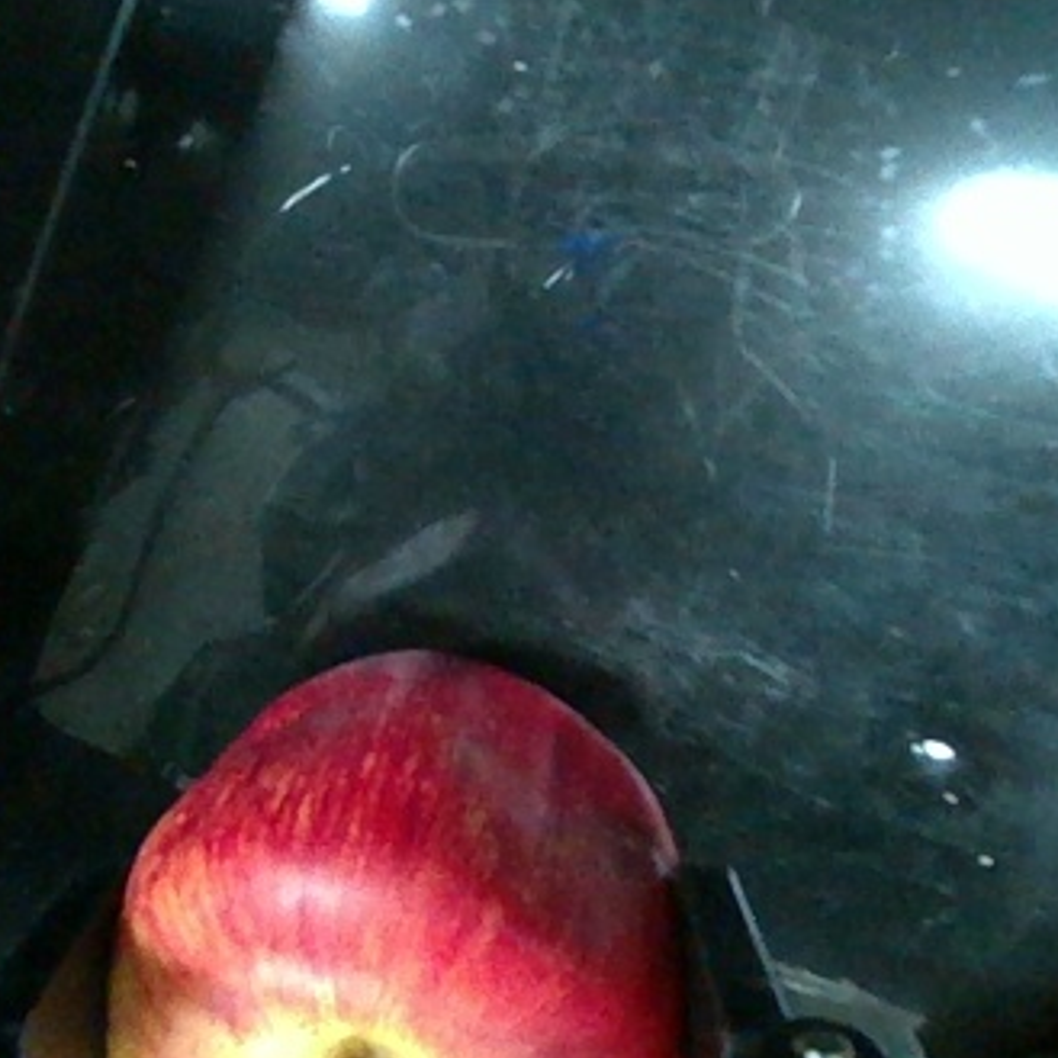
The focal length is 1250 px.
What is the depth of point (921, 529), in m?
0.173
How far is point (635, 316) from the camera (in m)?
0.171
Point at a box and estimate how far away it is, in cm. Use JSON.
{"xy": [725, 355], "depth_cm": 17.1}
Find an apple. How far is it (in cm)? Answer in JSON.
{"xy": [397, 969], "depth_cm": 12.6}
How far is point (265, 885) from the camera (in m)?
0.132
